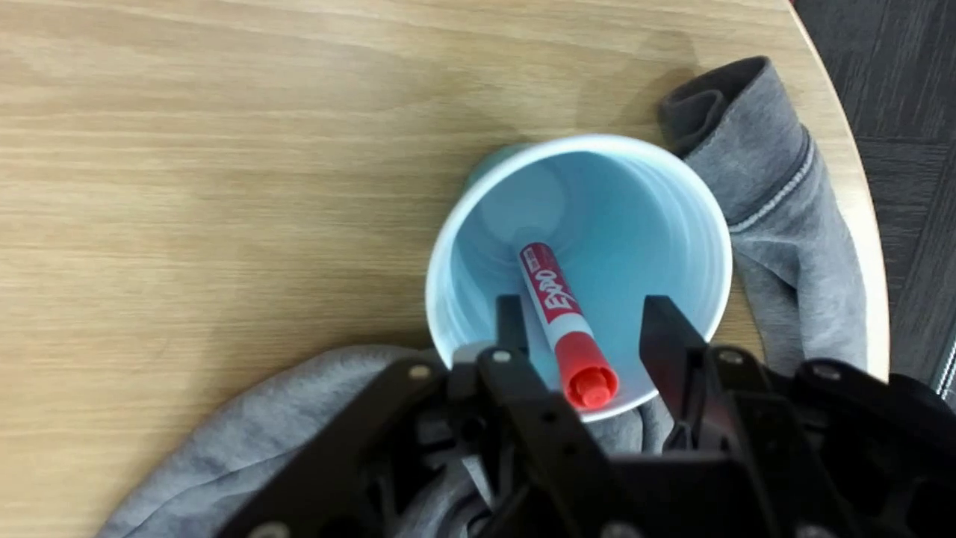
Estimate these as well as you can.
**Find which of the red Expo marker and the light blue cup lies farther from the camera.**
light blue cup

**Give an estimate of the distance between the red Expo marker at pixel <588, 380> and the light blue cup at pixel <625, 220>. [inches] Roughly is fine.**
3

